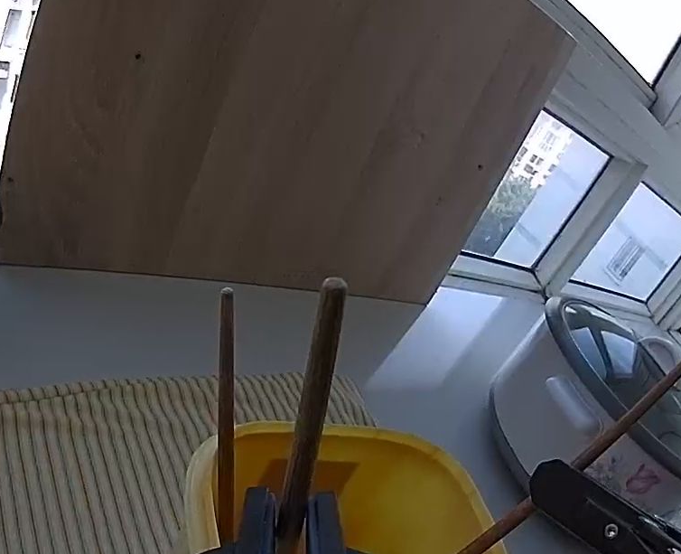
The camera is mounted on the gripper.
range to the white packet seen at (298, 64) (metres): white packet not visible
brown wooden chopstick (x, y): (312, 403)
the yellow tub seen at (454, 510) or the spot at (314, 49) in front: yellow tub seen at (454, 510)
